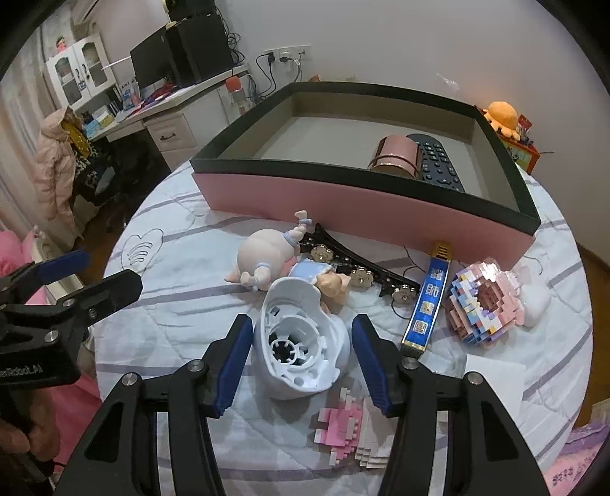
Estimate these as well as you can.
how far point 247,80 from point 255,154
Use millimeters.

About 1143 millimeters, straight-line.

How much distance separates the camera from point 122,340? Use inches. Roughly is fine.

6 inches.

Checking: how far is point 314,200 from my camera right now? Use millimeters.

Its depth is about 166 millimeters.

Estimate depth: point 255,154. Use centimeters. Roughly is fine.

Approximately 26 centimeters.

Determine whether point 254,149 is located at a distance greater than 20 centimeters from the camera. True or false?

true

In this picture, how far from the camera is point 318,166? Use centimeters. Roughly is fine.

14 centimeters from the camera.

